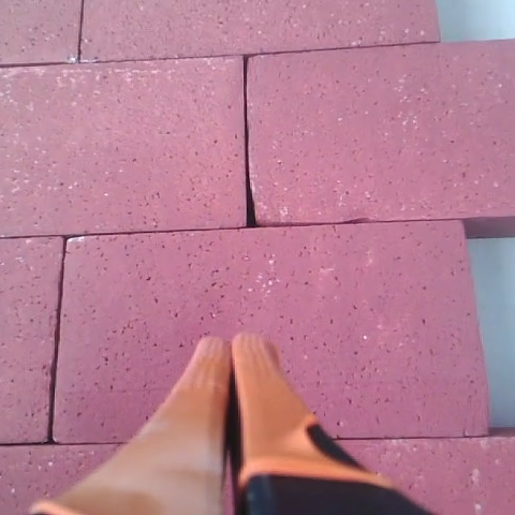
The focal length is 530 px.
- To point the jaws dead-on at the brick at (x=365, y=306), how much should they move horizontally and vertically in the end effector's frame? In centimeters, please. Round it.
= right: 8, down: 7
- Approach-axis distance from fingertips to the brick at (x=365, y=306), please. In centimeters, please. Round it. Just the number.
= 17
